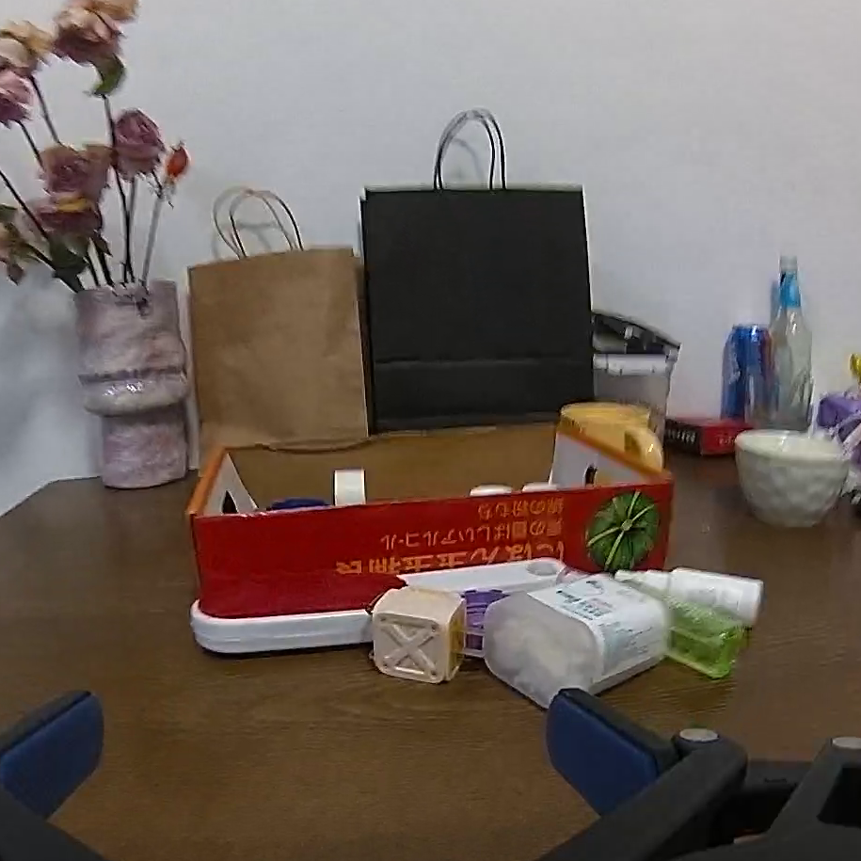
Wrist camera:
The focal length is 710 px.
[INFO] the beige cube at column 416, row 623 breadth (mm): 49
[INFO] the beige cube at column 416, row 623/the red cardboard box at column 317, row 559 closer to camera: beige cube
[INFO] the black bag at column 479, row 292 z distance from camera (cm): 74
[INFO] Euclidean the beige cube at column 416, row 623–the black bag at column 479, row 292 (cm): 50
